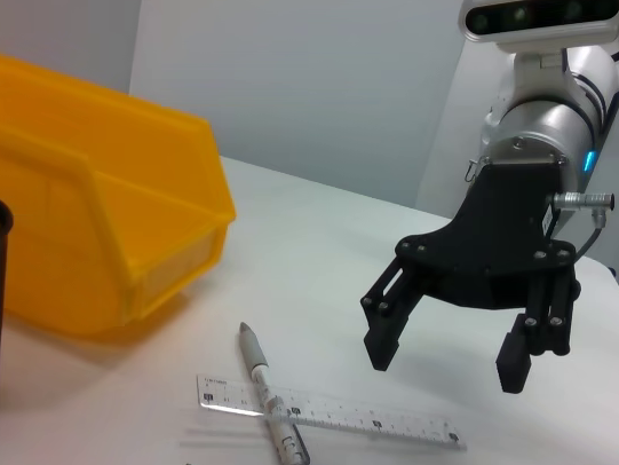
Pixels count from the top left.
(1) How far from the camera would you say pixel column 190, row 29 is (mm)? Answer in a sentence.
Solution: Pixel column 190, row 29 appears at a camera distance of 829 mm.
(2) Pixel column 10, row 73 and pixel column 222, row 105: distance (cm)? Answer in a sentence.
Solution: The distance from pixel column 10, row 73 to pixel column 222, row 105 is 36.6 cm.
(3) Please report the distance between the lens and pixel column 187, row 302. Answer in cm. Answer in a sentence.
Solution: The range from the camera to pixel column 187, row 302 is 49.3 cm.
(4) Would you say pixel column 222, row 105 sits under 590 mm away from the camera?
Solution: no
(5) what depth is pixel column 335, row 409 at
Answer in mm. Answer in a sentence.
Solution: Seen from the camera, pixel column 335, row 409 lies at a depth of 408 mm.
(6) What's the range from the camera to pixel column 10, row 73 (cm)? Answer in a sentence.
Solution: The z-distance from the camera to pixel column 10, row 73 is 51.6 cm.
